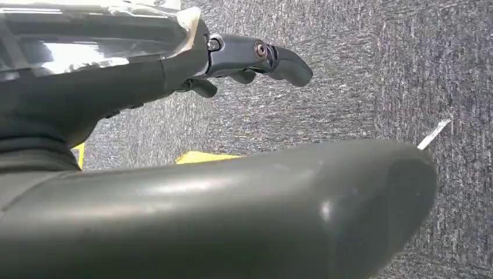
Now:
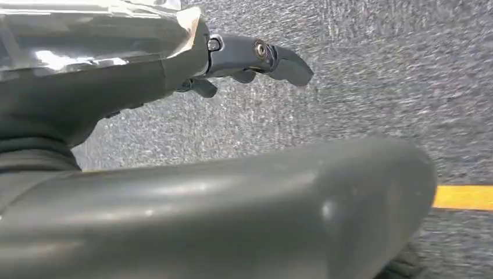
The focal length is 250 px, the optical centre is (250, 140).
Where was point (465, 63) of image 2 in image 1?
out of view
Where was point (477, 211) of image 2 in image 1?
out of view
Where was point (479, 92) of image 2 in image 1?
out of view
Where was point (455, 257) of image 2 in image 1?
out of view
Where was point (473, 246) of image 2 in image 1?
out of view
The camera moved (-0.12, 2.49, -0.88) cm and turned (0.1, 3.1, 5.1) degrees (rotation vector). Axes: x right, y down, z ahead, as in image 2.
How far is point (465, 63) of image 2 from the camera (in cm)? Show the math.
Match in image 1: out of view, so can't triangulate
Depth by eye: about 39.0 cm
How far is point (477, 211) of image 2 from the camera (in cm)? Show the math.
Match in image 1: out of view, so can't triangulate
Depth by eye: about 38.2 cm
